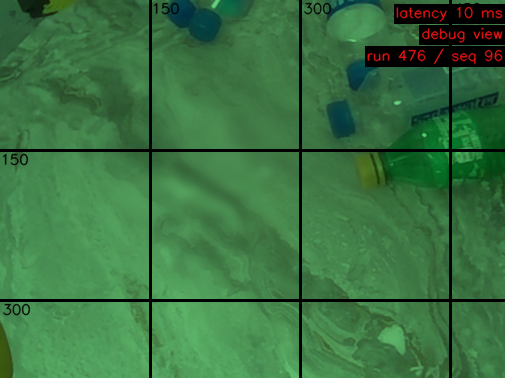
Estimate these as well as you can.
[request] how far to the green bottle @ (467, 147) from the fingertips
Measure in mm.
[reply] 348 millimeters.
